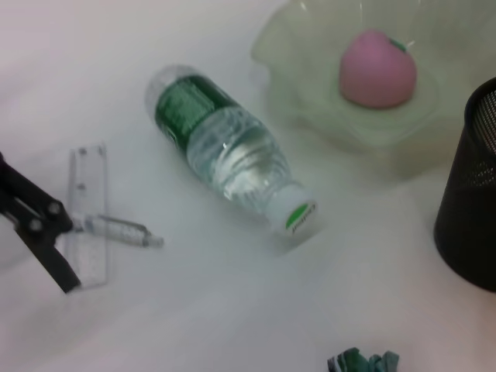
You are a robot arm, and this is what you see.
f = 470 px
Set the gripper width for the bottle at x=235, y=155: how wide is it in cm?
5.8
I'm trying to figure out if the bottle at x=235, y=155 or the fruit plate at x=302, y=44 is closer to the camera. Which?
bottle
